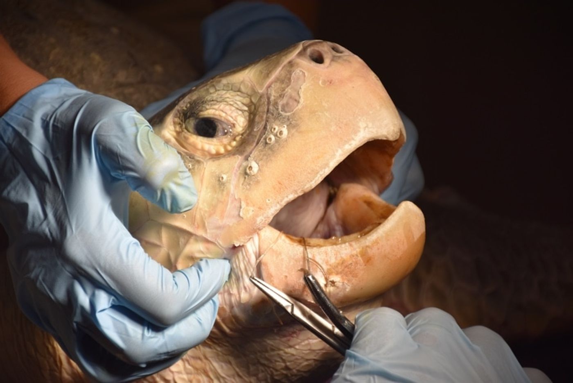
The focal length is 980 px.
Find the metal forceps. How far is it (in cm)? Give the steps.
Pixel: (311, 318)
Edges: (250, 277), (351, 338)
Size in the image = sqrt((351 - 250)**2 + (338 - 277)**2) = 118 px
Physical size ~ 6.5 cm
Distance = focal length * physical size / size in the image = 980 * 6.5 / 118 = 54.0 cm
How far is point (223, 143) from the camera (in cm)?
55.1
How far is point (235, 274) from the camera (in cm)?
54.7
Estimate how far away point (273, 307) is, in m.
0.549
